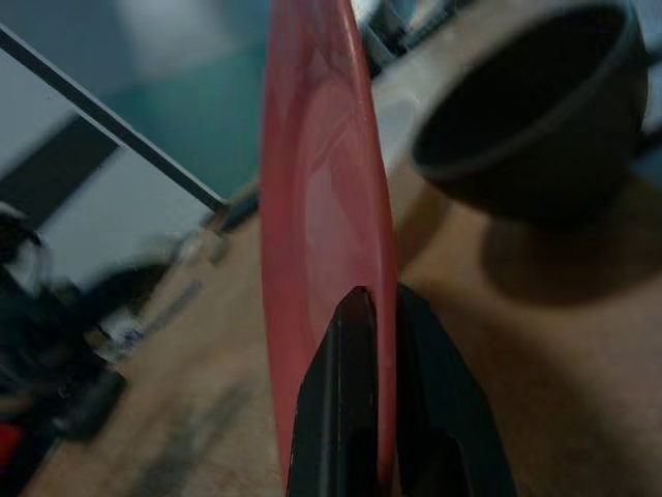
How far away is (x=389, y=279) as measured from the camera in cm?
7.4

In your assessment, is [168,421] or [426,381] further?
[168,421]

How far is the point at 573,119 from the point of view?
0.136 metres

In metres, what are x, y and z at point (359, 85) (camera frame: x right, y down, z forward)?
(0.005, -0.029, 0.077)

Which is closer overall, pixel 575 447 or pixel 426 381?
pixel 426 381

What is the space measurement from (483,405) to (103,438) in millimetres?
510

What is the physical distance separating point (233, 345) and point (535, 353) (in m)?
0.258

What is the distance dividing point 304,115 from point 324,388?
0.133m

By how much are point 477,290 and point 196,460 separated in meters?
0.213

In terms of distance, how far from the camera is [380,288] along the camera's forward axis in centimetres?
7.4

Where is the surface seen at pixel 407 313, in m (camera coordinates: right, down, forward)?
(0.014, 0.013, 0.080)

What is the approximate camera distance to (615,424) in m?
0.117

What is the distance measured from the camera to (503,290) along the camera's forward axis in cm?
18.6

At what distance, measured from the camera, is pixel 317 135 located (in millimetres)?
168

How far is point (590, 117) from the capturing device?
0.136 meters

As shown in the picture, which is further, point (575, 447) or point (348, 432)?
point (575, 447)

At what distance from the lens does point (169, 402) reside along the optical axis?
37.3cm

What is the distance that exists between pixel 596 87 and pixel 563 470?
114 millimetres

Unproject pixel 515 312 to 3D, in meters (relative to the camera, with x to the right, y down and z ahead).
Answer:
(0.075, 0.027, 0.172)

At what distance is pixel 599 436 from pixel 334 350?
0.302 feet

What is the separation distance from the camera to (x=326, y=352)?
7.6 centimetres

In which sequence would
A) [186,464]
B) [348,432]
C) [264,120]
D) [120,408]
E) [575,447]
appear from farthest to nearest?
[120,408] > [186,464] > [264,120] > [575,447] > [348,432]

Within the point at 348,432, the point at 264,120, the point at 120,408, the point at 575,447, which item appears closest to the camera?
the point at 348,432
